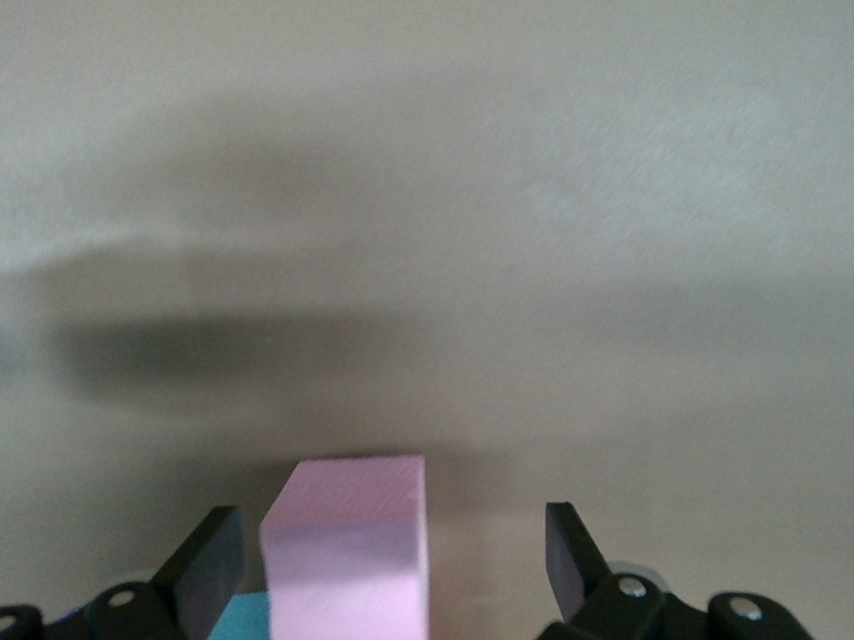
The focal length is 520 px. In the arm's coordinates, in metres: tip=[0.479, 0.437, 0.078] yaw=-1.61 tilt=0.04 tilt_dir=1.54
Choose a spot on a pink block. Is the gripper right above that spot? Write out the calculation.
Pink block: at (344, 526)
Going straight down, the gripper lands at: (413, 428)
Error right in the image ≈ -0.020 m
Error up in the image ≈ -0.016 m
Image right, in the arm's axes = (cos(yaw), sin(yaw)) = (cos(-1.61), sin(-1.61)) = (-0.039, -0.999)
Image up, in the arm's axes = (-sin(yaw), cos(yaw)) = (0.999, -0.039)
Move = error right * image right + error up * image up = -0.020 * (-0.039, -0.999) + (-0.016) * (0.999, -0.039) = (-0.015, 0.021) m
New position = tip + move = (0.479, 0.437) + (-0.015, 0.021) = (0.464, 0.458) m
Length of the move = sqrt((-0.015)^2 + 0.021^2) = 0.026 m
Lined up (within 0.02 m)? 0.026 >= 0.02, so no
